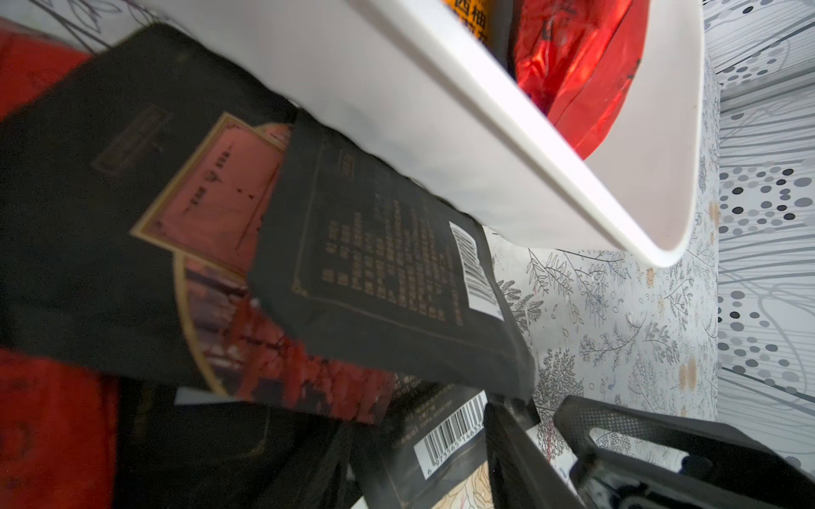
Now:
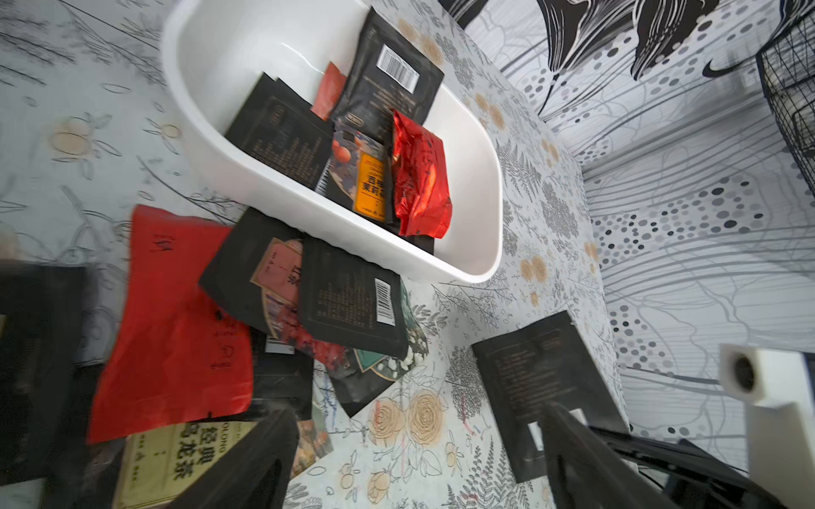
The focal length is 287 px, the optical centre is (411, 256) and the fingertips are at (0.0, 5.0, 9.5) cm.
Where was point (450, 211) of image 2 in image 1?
[621, 102]
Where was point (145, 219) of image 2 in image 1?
out of view
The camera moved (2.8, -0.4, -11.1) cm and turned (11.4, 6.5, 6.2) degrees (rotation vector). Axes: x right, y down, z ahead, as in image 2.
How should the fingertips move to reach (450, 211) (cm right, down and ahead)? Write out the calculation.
In image 1: (621, 102)
Lens distortion: small
With the camera's turn undone = (621, 102) rotated by (-11.4, -6.5, -6.2) degrees = (548, 160)
Disparity in x = 548 - 450 = 98 px
Pixels from centre = 548 - 411 = 137 px
Depth = (focal length * move right - pixels from centre * move ahead) / disparity = (287 * 2.8 - 137 * (-11.1)) / 98 = (803.6 - (-1520.7)) / 98 = 2324.3 / 98 = 23.7 cm
Right of the camera ≈ 3.2 cm
Down from the camera ≈ -3.5 cm
From the fingertips = (right, down, depth) - fingertips = (3.2, -3.5, 23.7) - (0.0, 5.0, 9.5) = (3.2, -8.5, 14.2) cm
Between the fingers? no
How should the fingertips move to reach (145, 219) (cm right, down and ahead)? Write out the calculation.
In image 1: out of view, so can't triangulate
Depth ≈ 14.4 cm
Right of the camera = (x - centre x) * depth / focal length = (145 - 411) * 14.4 / 287 = -13.3 cm
Down from the camera = (y - centre y) * depth / focal length = (219 - 256) * 14.4 / 287 = -1.9 cm
From the fingertips = (right, down, depth) - fingertips = (-13.3, -1.9, 14.4) - (0.0, 5.0, 9.5) = (-13.3, -6.9, 4.9) cm
Between the fingers? no
